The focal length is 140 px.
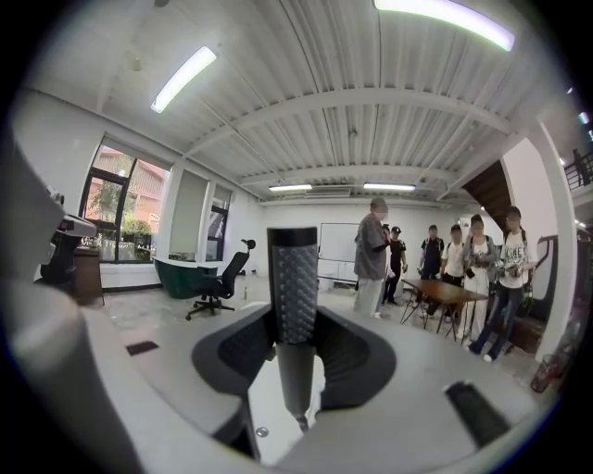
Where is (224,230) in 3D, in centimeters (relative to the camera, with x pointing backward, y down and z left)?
(-396.8, -14.4, 217.2)

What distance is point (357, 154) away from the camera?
7.636 feet

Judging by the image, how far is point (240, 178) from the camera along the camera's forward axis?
12.268 feet

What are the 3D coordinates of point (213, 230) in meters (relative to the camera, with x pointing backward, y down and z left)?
(-3.692, -0.111, 2.389)

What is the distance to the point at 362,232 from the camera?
139.6 cm

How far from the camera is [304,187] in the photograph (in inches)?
131.95

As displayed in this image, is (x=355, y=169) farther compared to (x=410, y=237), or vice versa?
(x=410, y=237)

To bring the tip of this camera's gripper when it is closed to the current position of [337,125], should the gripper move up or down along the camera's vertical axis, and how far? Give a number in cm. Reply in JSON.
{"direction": "up", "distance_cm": 170.3}

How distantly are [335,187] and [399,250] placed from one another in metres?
2.227

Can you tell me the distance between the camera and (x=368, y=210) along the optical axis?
3.906 meters

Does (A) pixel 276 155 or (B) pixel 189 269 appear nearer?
(B) pixel 189 269

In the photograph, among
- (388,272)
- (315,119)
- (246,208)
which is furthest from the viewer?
(246,208)

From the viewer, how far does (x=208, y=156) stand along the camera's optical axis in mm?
2665

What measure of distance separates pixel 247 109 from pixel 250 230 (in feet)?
12.040

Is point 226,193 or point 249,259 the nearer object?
point 226,193

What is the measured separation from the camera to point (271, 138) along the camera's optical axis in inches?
84.76

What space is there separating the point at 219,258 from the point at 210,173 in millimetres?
2437

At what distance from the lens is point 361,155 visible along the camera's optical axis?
2.365 metres

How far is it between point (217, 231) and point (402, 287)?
5.278m

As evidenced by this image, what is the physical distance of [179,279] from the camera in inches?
70.57

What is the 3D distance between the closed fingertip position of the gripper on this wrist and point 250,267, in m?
4.965

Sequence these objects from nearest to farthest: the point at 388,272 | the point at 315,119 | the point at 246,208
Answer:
the point at 315,119 < the point at 388,272 < the point at 246,208

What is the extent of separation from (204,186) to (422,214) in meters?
6.092

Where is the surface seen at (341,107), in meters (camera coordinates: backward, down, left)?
(-1.398, -1.666, -0.594)

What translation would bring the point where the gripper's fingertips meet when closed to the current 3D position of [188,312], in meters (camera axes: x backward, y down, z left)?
(-1.306, 0.966, 1.399)

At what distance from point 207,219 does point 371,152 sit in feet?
12.762

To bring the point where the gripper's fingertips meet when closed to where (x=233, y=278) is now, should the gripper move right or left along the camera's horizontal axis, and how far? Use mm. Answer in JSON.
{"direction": "left", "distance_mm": 867}
